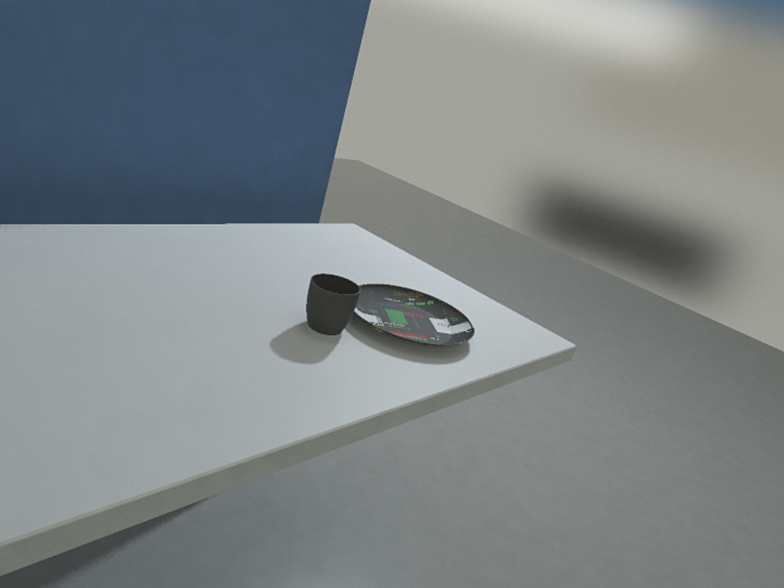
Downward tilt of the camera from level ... 20°
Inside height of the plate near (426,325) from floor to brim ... 1.7cm
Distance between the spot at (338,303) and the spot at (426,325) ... 18.9cm
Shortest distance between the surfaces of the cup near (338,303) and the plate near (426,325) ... 1.4cm
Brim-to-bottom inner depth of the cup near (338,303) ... 6.2cm
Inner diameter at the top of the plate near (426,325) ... 19.4cm
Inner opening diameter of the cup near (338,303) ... 6.4cm
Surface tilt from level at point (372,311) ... 0°
